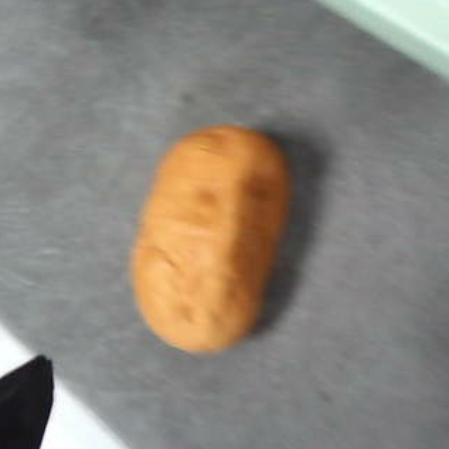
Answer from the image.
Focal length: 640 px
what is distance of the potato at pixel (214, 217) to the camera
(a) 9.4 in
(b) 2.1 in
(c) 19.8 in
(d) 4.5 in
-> (a) 9.4 in
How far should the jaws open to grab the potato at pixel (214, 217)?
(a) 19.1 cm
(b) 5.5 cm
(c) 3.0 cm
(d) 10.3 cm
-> (b) 5.5 cm
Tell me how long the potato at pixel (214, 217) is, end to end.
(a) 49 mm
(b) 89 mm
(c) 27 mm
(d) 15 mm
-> (b) 89 mm
